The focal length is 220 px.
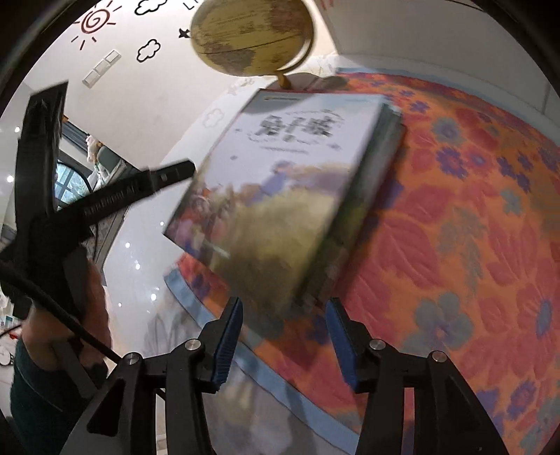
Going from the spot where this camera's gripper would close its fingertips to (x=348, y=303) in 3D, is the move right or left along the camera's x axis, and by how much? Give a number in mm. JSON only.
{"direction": "right", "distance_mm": 51}

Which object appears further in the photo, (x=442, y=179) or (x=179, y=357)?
(x=442, y=179)

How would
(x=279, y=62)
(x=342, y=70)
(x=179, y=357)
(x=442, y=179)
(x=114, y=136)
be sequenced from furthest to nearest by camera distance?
1. (x=114, y=136)
2. (x=342, y=70)
3. (x=279, y=62)
4. (x=442, y=179)
5. (x=179, y=357)

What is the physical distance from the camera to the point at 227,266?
0.165 metres

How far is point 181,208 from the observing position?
0.209 m

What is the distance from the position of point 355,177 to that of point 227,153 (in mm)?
137

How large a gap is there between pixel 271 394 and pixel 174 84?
4.795 feet

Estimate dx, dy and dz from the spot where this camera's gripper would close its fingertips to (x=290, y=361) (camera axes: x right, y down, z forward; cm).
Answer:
(0.5, 5.9, 3.5)

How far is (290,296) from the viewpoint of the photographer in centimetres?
13.8

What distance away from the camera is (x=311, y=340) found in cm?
16.4

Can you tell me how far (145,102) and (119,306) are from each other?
3.922 ft

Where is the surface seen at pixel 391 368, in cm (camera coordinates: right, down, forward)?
(3.9, 4.3, 6.1)

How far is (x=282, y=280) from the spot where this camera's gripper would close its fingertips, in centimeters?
2.0

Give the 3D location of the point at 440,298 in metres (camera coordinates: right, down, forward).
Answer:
(0.121, 0.038, 0.131)

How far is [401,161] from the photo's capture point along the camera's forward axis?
180mm

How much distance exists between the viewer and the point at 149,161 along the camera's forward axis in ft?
3.609

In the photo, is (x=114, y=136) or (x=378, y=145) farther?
(x=114, y=136)

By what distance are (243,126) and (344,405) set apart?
0.953ft

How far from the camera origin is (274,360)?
0.170m

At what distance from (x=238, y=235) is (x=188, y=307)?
0.128m

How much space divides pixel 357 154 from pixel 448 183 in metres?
0.099

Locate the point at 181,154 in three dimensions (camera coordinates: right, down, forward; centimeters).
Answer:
(-23.5, -21.8, 42.6)

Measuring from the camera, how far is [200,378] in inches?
2.46

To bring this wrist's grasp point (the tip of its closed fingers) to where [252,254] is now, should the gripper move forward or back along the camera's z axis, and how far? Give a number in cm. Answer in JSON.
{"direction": "forward", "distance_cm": 2.9}

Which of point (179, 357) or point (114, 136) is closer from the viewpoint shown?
point (179, 357)

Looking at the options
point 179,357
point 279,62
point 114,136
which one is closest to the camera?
point 179,357

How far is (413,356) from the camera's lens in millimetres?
68
